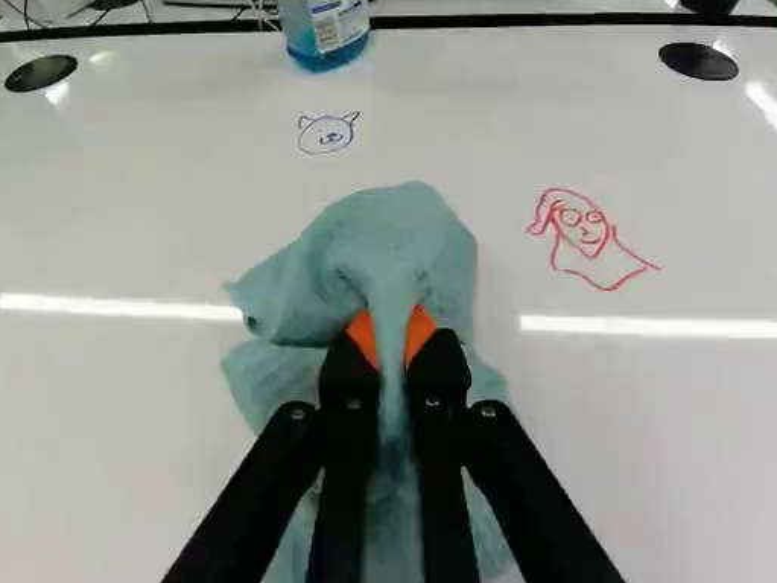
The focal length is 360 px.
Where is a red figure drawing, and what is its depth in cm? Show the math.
Position in the image: (592, 239)
Opposite edges: (537, 199), (623, 285)
Apparent size = √((623 − 537)² + (285 − 199)²) = 122 px
Physical size ≈ 9.4 cm
Distance = focal length × physical size / apparent size = 360 × 9.4 / 122 = 27.7 cm
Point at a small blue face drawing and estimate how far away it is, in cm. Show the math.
Position in the image: (329, 133)
Opposite edges: (298, 135), (354, 132)
Apparent size = √((354 − 298)² + (135 − 132)²) = 56 px
Physical size ≈ 5.7 cm
Distance = focal length × physical size / apparent size = 360 × 5.7 / 56 = 36.6 cm
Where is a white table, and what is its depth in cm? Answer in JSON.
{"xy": [88, 411], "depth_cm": 21.5}
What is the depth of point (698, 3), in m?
0.49
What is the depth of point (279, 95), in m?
0.41
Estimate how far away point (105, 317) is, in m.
0.26
